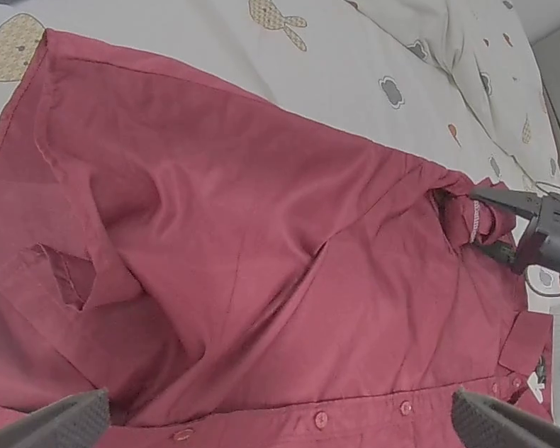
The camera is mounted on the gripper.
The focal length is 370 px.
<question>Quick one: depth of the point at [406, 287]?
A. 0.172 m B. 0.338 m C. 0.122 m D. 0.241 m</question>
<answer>B.</answer>
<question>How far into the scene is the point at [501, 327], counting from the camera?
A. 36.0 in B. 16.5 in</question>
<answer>B.</answer>
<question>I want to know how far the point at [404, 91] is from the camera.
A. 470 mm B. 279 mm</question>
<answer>A.</answer>
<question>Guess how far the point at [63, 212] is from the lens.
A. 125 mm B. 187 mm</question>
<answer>B.</answer>
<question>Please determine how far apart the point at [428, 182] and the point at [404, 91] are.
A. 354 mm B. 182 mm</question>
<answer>B.</answer>
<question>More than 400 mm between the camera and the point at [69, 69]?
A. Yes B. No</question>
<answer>B.</answer>
